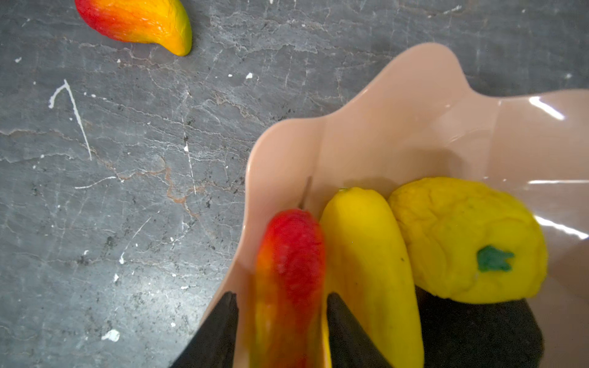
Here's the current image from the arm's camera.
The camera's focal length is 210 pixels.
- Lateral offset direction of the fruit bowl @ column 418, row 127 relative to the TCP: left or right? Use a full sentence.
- Horizontally, the fruit bowl @ column 418, row 127 is offset from the gripper to the right.
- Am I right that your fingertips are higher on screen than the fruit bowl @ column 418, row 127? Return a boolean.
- False.
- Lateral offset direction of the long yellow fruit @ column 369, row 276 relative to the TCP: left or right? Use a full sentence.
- Horizontally, the long yellow fruit @ column 369, row 276 is offset from the gripper to the right.
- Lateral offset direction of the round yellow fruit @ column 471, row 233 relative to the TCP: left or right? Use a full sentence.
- Horizontally, the round yellow fruit @ column 471, row 233 is offset from the gripper to the right.
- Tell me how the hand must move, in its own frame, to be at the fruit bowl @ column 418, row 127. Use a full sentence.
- It's 8.7 centimeters right, 5.8 centimeters up and 6.9 centimeters forward in the gripper's frame.
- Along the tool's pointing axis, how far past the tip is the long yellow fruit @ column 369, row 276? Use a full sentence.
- The forward distance from the fingertips along the approach axis to the long yellow fruit @ column 369, row 276 is 1.3 centimeters.
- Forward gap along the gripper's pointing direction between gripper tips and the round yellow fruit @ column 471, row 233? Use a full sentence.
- The forward offset of the round yellow fruit @ column 471, row 233 from the gripper's fingertips along the gripper's pointing direction is 1.6 centimeters.
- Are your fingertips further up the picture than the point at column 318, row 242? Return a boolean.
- False.
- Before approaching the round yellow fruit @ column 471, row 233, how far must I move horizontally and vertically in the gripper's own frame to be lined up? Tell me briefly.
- Go 9.1 centimeters right and 2.2 centimeters up.
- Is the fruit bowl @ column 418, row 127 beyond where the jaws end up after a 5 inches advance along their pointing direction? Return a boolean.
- false
